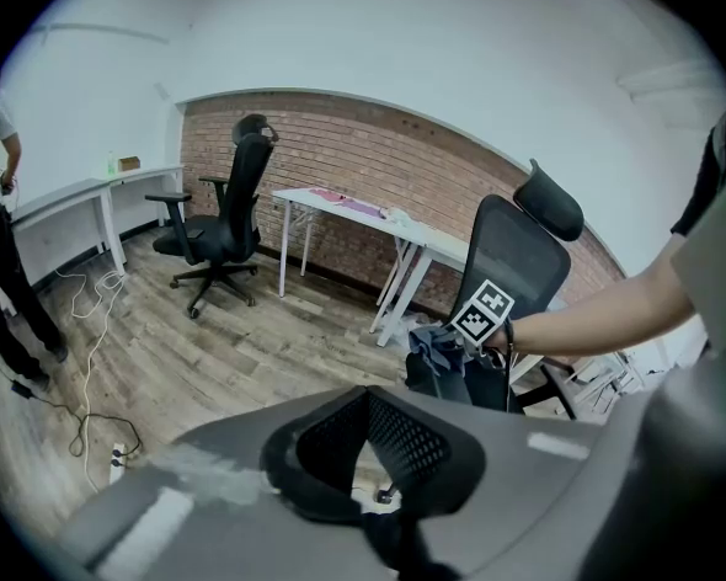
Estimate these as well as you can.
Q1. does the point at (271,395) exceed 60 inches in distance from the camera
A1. No

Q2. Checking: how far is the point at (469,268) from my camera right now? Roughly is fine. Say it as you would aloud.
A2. Nineteen inches

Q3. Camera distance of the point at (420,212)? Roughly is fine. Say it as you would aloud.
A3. Forty-nine inches

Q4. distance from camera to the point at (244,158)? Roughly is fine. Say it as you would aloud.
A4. Twenty-four inches

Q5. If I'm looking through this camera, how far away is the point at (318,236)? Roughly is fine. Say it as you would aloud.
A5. Fifty-nine inches

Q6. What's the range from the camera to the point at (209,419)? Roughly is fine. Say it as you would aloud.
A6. Twenty-two inches

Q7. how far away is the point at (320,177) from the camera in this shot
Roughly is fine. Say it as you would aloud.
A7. Fifty inches

